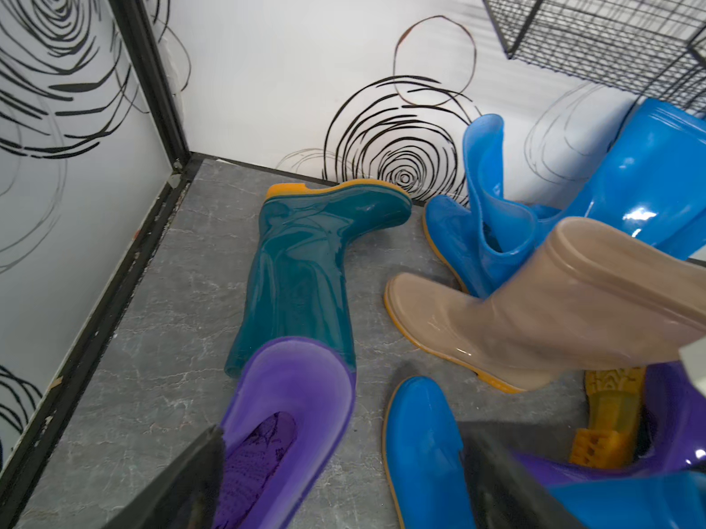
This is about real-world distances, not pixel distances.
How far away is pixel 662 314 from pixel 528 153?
0.397 meters

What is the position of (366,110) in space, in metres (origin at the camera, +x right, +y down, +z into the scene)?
(0.022, -0.243, 0.509)

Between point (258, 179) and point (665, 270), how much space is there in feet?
1.756

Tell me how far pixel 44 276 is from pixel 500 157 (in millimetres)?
540

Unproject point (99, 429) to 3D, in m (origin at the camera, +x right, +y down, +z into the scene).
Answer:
(-0.279, 0.169, 0.320)

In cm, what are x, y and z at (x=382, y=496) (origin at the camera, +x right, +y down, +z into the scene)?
(3.4, 25.0, 34.4)

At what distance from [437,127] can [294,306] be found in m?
0.376

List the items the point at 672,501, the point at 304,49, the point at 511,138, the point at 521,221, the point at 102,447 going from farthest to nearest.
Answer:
1. the point at 511,138
2. the point at 304,49
3. the point at 102,447
4. the point at 521,221
5. the point at 672,501

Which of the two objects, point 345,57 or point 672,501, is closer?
point 672,501

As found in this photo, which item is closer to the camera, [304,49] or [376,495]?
[376,495]

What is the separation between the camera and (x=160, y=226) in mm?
478

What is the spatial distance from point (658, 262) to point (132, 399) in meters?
0.514

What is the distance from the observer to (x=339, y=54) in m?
0.448

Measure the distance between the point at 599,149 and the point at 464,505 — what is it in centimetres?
56.5

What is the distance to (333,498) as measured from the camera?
1.093 ft

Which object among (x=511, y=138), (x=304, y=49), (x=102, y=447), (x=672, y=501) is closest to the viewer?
(x=672, y=501)

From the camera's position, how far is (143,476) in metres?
0.308

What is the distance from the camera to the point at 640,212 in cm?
46.5

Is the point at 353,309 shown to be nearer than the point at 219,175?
Yes

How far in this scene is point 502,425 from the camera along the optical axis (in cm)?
41.0

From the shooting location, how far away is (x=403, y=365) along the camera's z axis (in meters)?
0.425

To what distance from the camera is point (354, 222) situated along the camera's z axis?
45.3cm

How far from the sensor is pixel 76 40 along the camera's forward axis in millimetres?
338
